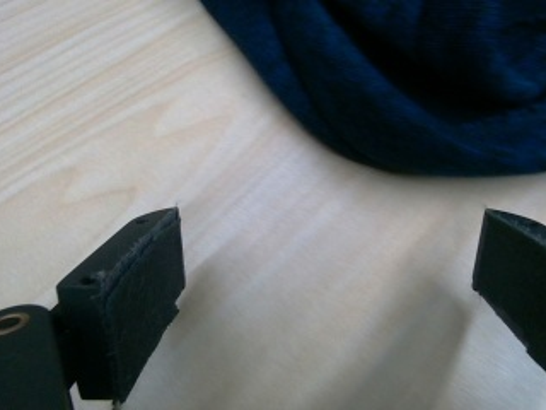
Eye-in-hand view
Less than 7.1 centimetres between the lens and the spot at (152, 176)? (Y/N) N.
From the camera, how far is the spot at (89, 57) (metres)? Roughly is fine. 0.15
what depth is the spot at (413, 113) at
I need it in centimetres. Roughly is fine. 12
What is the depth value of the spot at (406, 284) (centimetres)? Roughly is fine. 11
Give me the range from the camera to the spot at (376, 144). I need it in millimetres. 122
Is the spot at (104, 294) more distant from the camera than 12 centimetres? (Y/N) N.
